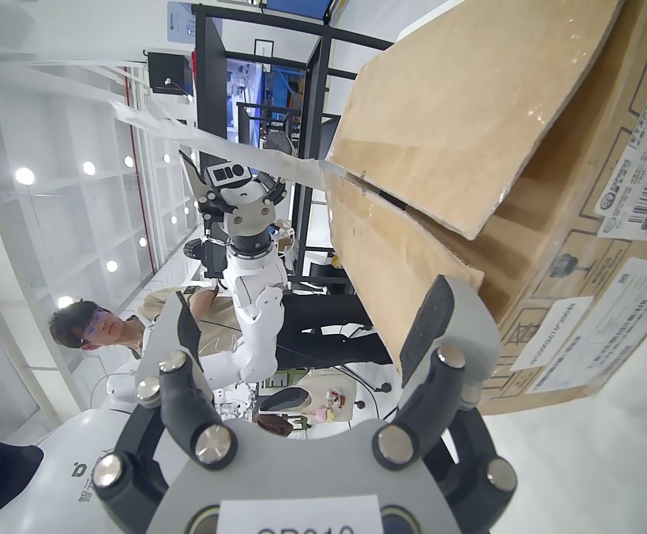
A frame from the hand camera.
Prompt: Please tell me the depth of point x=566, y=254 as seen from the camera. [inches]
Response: The camera is 3.7 in from point x=566, y=254.

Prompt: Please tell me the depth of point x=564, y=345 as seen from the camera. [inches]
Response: The camera is 5.0 in from point x=564, y=345.

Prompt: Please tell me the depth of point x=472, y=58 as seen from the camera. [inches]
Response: The camera is 4.3 in from point x=472, y=58.

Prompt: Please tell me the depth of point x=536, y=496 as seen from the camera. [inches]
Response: The camera is 8.3 in from point x=536, y=496.

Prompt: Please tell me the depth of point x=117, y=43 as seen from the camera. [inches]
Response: The camera is 100.3 in from point x=117, y=43.

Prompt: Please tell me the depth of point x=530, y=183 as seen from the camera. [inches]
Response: The camera is 3.8 in from point x=530, y=183.

